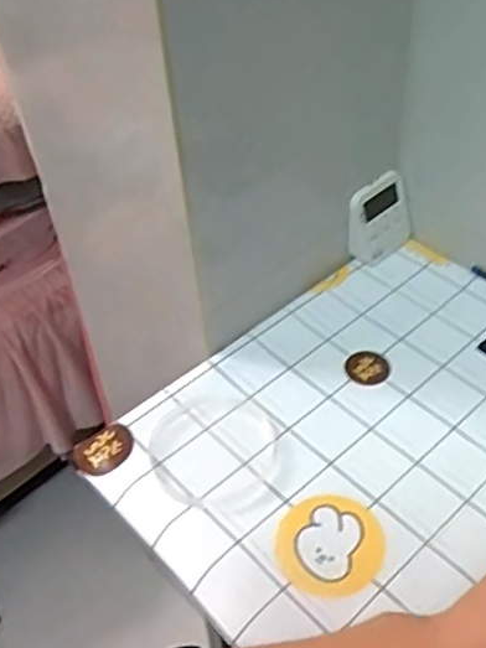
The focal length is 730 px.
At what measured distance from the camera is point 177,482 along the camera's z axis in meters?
0.579

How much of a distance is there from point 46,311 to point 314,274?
0.528m

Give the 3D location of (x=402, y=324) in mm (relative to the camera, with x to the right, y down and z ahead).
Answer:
(153, 0, 695)

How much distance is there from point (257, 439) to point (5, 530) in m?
0.965

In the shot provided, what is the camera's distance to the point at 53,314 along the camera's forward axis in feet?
3.741

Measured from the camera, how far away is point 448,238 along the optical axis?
0.763m

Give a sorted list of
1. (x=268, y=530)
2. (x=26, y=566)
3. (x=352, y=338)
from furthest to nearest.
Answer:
(x=26, y=566)
(x=352, y=338)
(x=268, y=530)

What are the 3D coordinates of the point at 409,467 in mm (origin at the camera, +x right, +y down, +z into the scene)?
(134, 115, 581)

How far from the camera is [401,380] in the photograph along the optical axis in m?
0.645

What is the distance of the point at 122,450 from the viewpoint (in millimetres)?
609

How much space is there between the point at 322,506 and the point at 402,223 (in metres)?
0.340

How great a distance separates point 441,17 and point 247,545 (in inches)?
19.37

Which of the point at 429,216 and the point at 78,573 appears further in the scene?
the point at 78,573

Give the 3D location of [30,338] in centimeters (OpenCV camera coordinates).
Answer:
(-32.3, 2.2, 113.6)

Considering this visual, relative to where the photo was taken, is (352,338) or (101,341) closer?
(352,338)

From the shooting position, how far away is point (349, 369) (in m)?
0.654

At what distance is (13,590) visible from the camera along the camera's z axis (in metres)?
1.365

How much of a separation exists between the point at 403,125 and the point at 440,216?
0.104 meters

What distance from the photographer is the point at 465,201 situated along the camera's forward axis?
0.741 metres

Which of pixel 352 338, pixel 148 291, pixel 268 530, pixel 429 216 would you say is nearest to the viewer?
pixel 268 530

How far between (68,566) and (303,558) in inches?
38.47

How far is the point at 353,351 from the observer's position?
0.671 m
